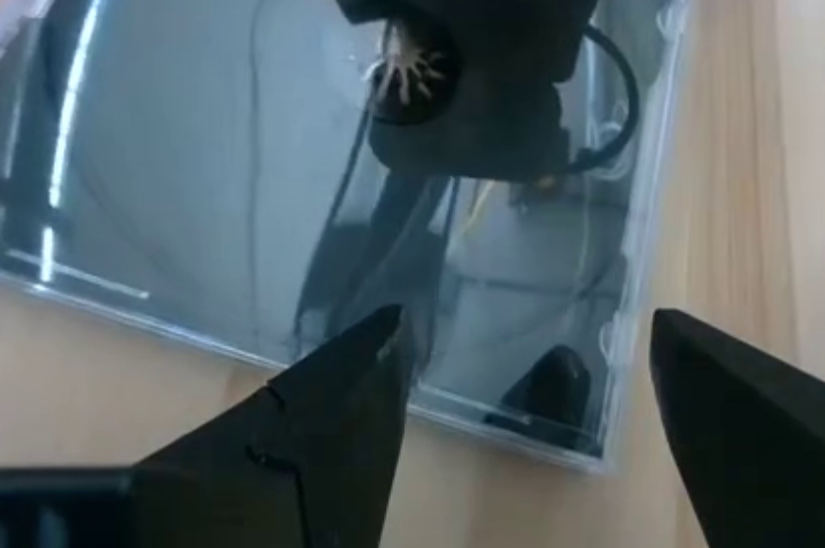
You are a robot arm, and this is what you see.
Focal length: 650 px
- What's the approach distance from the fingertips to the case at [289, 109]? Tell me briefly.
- Roughly 45 millimetres.
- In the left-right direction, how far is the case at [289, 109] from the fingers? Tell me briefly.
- It's 51 millimetres to the left.
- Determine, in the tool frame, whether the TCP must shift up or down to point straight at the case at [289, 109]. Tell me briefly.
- It's up.
